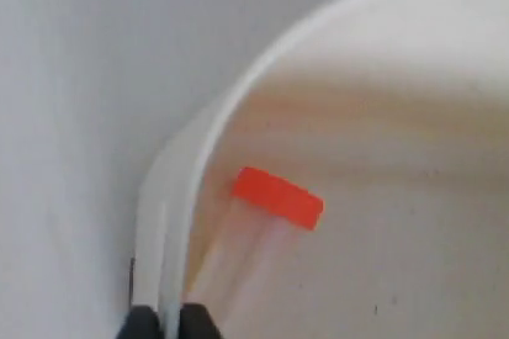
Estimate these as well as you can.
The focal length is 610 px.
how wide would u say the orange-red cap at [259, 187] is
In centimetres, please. My estimate is 1.3 cm.
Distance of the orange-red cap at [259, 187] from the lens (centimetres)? 22.2 cm, roughly.
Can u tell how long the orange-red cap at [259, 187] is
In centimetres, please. It's 3.3 cm long.
